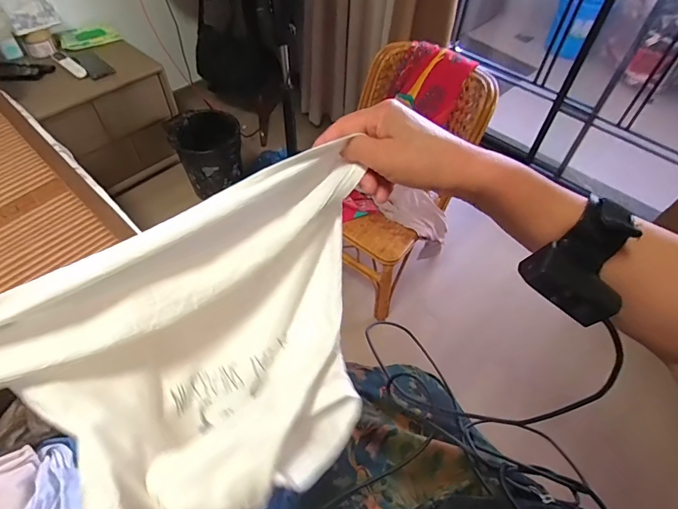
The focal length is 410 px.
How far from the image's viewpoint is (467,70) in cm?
109.1

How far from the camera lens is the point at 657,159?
4.677ft

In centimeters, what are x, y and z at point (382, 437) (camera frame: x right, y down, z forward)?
(6.1, 25.4, 55.0)

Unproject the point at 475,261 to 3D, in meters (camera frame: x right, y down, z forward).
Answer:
(0.395, 0.022, 1.181)

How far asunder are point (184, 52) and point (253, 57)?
286mm

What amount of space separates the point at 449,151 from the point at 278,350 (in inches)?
9.35

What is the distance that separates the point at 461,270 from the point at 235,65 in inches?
48.43

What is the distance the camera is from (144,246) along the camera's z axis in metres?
0.295

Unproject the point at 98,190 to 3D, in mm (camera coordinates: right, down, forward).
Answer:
(-543, -142, 930)

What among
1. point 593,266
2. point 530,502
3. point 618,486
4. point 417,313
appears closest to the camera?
point 593,266

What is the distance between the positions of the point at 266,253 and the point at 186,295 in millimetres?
71

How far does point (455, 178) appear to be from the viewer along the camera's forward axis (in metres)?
0.313

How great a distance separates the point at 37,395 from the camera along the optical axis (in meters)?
0.284

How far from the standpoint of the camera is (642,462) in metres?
1.018

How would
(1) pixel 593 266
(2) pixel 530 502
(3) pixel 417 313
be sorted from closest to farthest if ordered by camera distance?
(1) pixel 593 266
(2) pixel 530 502
(3) pixel 417 313

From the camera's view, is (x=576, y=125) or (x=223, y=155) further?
(x=576, y=125)

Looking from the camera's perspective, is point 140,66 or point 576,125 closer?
point 140,66

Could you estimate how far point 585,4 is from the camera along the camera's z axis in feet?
6.967

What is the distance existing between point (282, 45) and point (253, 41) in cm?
48.9

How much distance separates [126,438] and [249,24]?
5.312ft

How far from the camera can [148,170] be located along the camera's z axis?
1.566m

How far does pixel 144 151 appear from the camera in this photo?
154.1cm

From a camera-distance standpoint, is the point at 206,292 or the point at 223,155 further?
the point at 223,155
